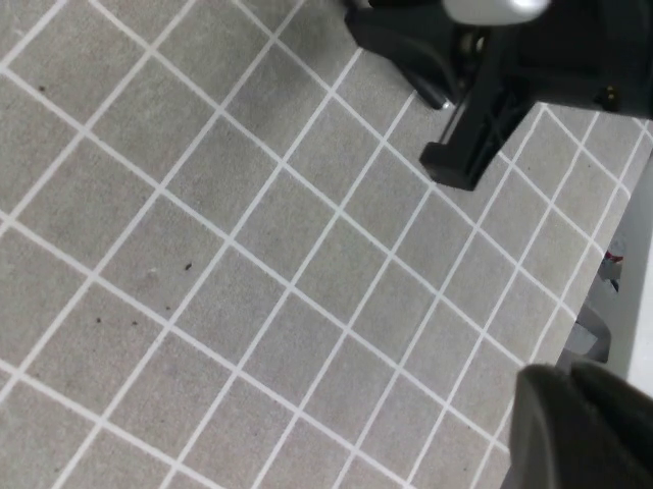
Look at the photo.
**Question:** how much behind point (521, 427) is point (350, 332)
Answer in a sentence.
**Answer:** Point (350, 332) is farther by 20.9 cm.

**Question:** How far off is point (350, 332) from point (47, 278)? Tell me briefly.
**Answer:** Somewhere around 14.4 cm.

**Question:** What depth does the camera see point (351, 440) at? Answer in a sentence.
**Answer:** It's about 31.5 cm away.

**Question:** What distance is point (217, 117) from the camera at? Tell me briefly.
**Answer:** Approximately 29.1 cm.

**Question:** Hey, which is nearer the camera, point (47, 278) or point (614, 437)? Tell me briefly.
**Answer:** Closer: point (614, 437)

